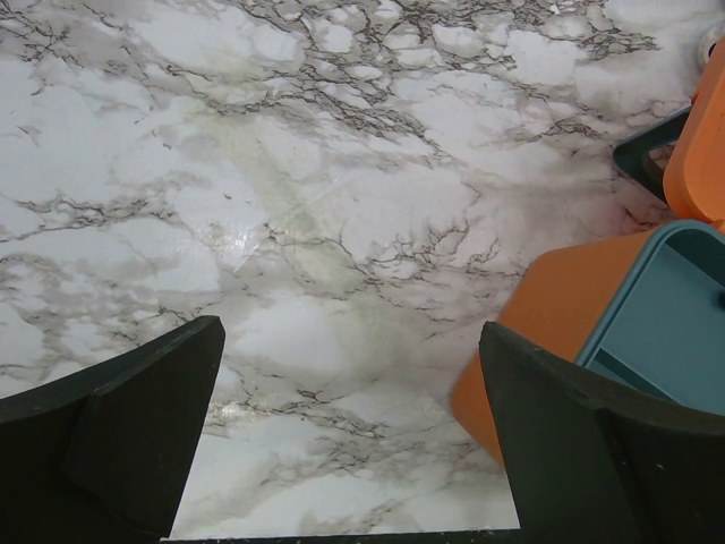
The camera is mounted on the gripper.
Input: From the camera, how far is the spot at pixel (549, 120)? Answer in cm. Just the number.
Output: 33.9
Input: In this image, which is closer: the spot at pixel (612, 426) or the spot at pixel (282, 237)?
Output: spot at pixel (612, 426)
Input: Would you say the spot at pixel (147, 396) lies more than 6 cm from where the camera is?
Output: Yep
